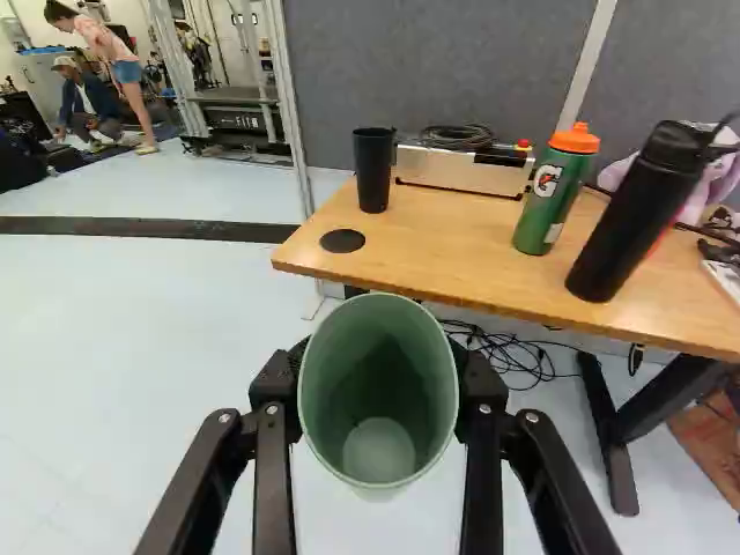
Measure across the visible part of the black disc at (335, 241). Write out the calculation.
Actual span: about 9.0 cm
Opposite edges: (320, 241), (364, 241)
Apparent span = 364 - 320 = 44 px
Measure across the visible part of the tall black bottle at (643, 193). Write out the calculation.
Actual span: about 7.7 cm
Opposite edges: (625, 177), (673, 218)
Apparent span = sqrt((673 - 625)^2 + (218 - 177)^2) = 63 px
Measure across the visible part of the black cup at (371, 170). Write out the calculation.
Actual span: about 7.2 cm
Opposite edges: (356, 170), (390, 170)
Apparent span = 390 - 356 = 34 px
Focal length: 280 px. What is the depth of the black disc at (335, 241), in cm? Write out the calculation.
Distance from the camera = focal length * actual span / apparent span = 280 * 9.0 / 44 = 57.3 cm
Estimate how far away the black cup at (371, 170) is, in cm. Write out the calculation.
Distance from the camera = focal length * actual span / apparent span = 280 * 7.2 / 34 = 59.3 cm
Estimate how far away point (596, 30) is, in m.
0.63
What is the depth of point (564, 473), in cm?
9.4
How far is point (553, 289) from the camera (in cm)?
45.7
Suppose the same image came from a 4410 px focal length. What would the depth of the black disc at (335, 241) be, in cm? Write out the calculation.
Distance from the camera = focal length * actual span / apparent span = 4410 * 9.0 / 44 = 902.0 cm
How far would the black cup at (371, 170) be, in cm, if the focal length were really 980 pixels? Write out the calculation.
Distance from the camera = focal length * actual span / apparent span = 980 * 7.2 / 34 = 207.5 cm
